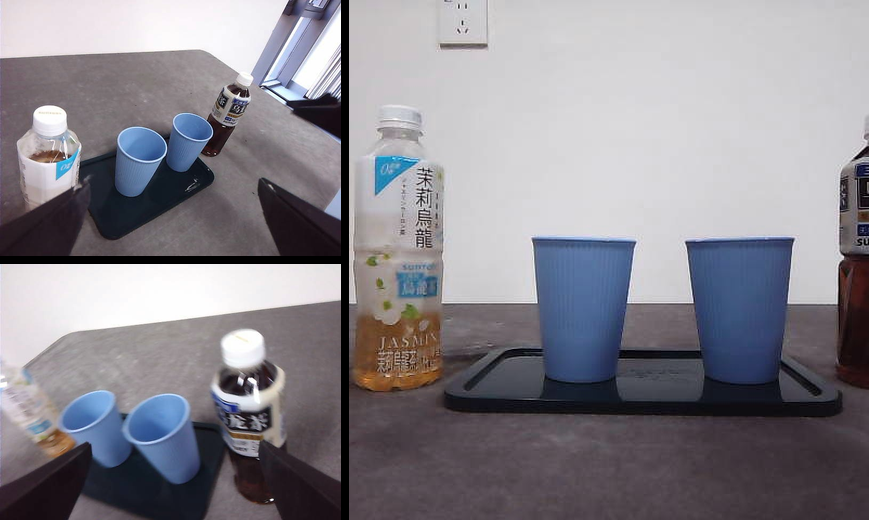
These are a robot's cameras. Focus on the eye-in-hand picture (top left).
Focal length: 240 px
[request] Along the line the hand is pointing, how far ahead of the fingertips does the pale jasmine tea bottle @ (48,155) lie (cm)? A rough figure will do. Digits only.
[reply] 12
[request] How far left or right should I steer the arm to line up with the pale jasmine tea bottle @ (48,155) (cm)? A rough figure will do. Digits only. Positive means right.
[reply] -13
